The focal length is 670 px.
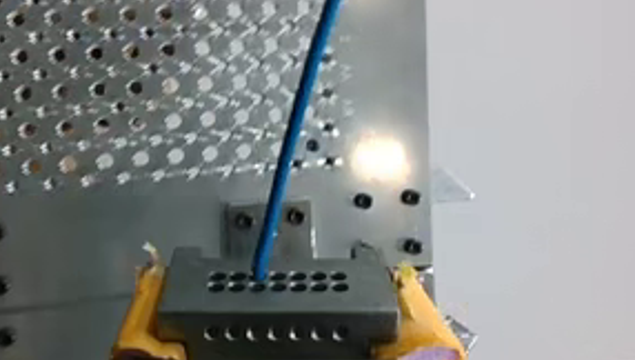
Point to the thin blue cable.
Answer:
[300, 112]

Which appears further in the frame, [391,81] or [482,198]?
[482,198]

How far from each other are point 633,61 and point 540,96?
65 millimetres

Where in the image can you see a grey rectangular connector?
(278, 321)

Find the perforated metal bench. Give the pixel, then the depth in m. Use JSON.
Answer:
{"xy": [18, 78], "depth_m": 0.359}

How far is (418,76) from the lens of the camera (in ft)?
1.332

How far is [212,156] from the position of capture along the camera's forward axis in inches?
15.17

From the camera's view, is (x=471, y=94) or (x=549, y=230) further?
(x=549, y=230)

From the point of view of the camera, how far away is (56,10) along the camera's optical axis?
1.181 feet

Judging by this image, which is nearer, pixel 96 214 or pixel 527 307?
pixel 96 214

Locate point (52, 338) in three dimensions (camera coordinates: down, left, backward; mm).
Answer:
(91, 152, -372)

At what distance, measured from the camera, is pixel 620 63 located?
1.473 ft

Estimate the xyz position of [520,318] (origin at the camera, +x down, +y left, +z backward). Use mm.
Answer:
(96, -140, -474)

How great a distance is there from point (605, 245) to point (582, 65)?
12.3cm

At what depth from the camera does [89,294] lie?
1.229 feet

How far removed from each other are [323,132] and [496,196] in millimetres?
130

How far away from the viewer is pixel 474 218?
1.466 feet

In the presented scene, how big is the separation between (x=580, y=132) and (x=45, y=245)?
34.2 centimetres

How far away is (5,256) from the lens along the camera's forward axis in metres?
0.364

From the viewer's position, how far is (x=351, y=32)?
395mm
